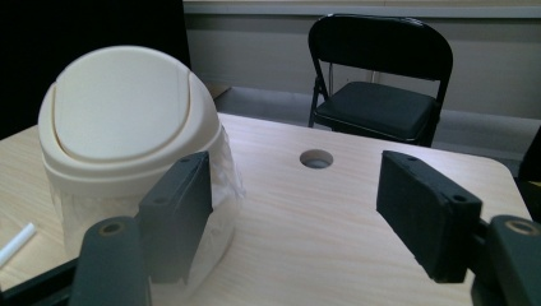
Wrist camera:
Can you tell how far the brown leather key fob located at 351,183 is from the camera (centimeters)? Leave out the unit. Can't see any brown leather key fob.
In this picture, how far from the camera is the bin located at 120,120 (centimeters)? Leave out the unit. 18.6
